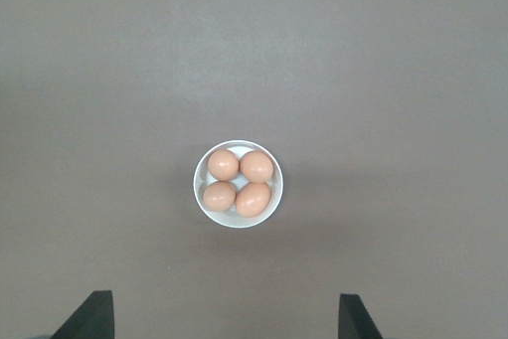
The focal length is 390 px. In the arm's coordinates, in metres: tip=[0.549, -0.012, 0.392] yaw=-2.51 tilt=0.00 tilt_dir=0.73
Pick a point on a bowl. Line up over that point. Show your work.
Bowl: pixel (238, 184)
Spot straight below the gripper: (245, 177)
Error right in the picture ≈ -0.011 m
Error up in the picture ≈ -0.013 m
Picture right, in the arm's axes = (cos(yaw), sin(yaw)) = (cos(-2.51), sin(-2.51)) = (-0.807, -0.590)
Picture up, in the arm's axes = (-sin(yaw), cos(yaw)) = (0.590, -0.807)
Move = error right × picture right + error up × picture up = -0.011 × (-0.807, -0.590) + (-0.013) × (0.590, -0.807) = (0.001, 0.017) m
Target = tip + move = (0.549, -0.012) + (0.001, 0.017) = (0.550, 0.005) m
Distance to move = √(0.001² + 0.017²) = 0.017 m
Lined up to begin with (within 0.02 m)? 0.017 < 0.02, so yes
